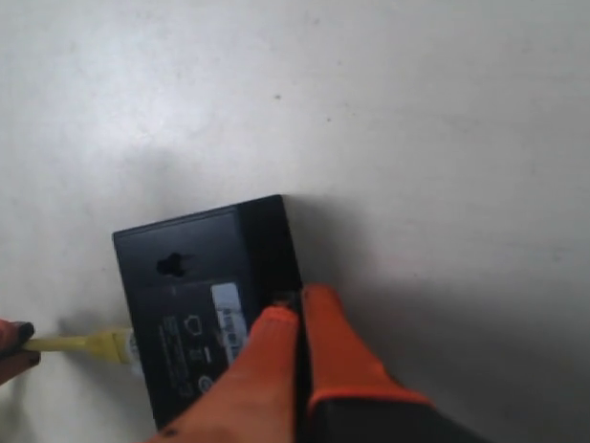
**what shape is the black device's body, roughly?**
Rectangular, like a flat box.

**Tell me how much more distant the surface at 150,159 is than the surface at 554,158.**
2.4 in.

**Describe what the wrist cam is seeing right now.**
A black plastic device with printed labels lies on a pale, lightly speckled surface, with a yellow cable plugged into its left side. Orange gripper fingers reach in from the bottom and overlap the device's lower right part. Another orange and black piece shows at the left edge by the cable.

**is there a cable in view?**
Yes, a yellow one.

